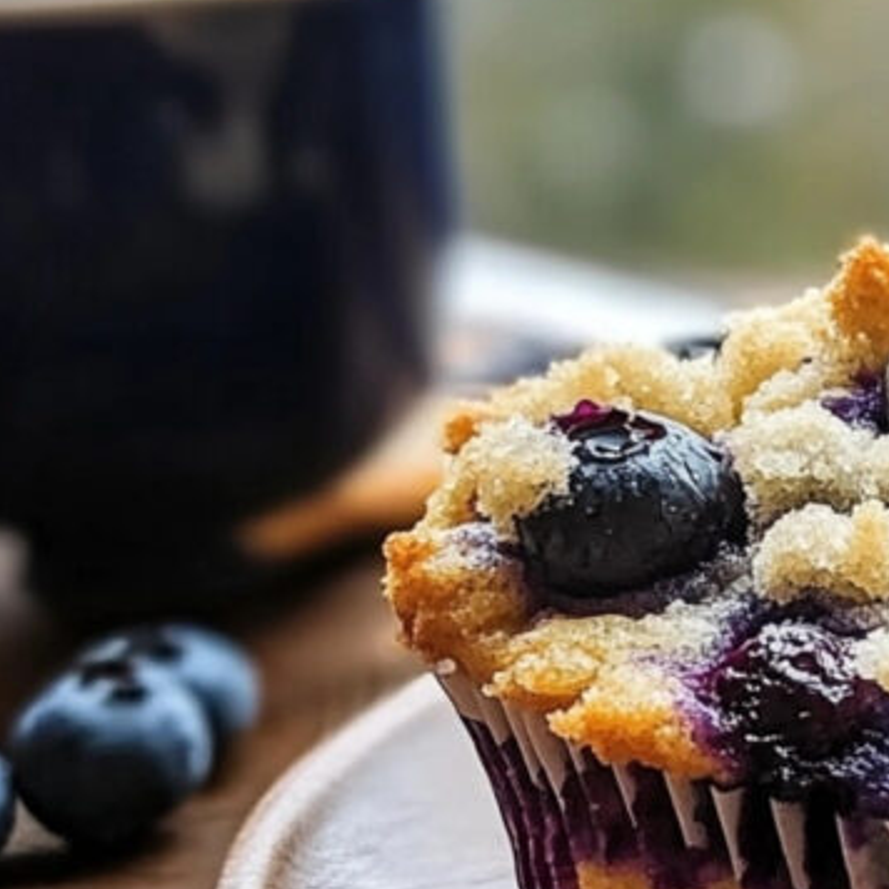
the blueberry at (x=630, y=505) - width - 1.6 centimetres
